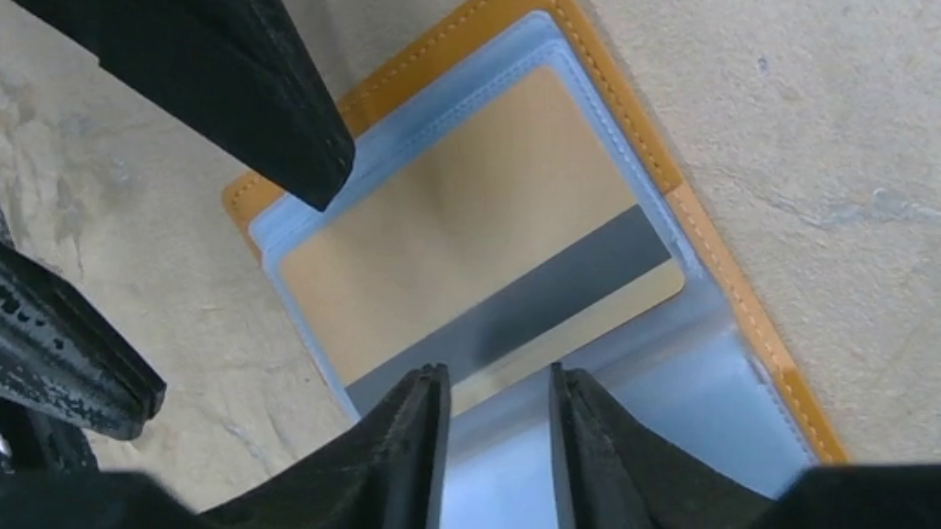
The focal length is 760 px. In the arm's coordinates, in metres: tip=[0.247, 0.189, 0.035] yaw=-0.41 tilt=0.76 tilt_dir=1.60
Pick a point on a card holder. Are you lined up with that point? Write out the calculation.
Card holder: pixel (513, 248)
Going straight down, the gripper lands at: (532, 375)
Offset right in the image: about -0.004 m
Offset up in the image: about 0.029 m
Image right, in the arm's axes = (cos(yaw), sin(yaw)) = (cos(-0.41), sin(-0.41)) = (0.917, -0.399)
Image up, in the arm's axes = (-sin(yaw), cos(yaw)) = (0.399, 0.917)
Move = offset right * image right + offset up * image up = -0.004 * (0.917, -0.399) + 0.029 * (0.399, 0.917) = (0.008, 0.028) m
Goal = tip + move = (0.247, 0.189) + (0.008, 0.028) = (0.255, 0.217) m
Length of the move = sqrt(0.008^2 + 0.028^2) = 0.029 m
Lined up (within 0.02 m)? 0.029 >= 0.02, so no
